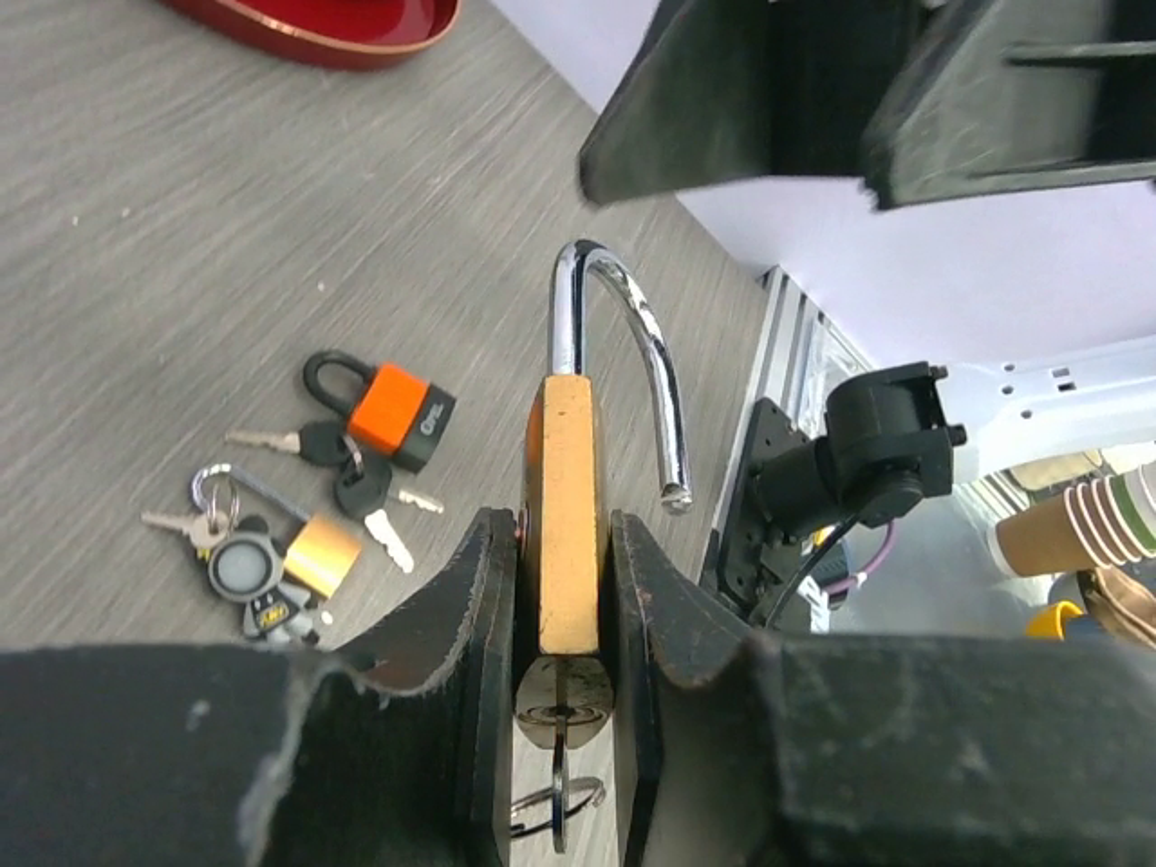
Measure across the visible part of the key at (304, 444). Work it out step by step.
Real size ~ 4.4 cm
Opposite edges: (242, 444), (345, 444)
Apparent size = 345 - 242 = 103 px
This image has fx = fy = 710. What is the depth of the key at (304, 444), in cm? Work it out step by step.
Depth = focal length * real size / apparent size = 710 * 4.4 / 103 = 30.3 cm
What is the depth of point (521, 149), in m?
0.539
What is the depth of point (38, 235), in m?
0.291
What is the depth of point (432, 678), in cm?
6.2
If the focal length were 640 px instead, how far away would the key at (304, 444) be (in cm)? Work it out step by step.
Depth = focal length * real size / apparent size = 640 * 4.4 / 103 = 27.3 cm
